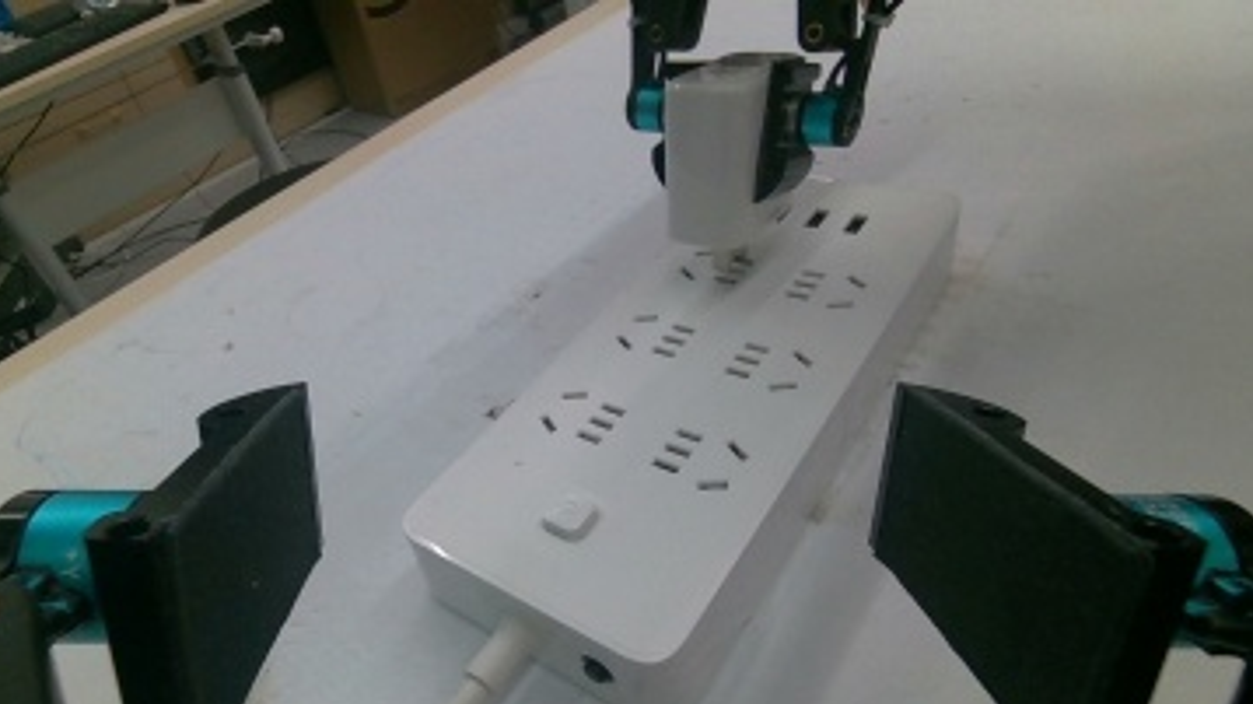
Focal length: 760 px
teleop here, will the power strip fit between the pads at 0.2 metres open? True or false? True
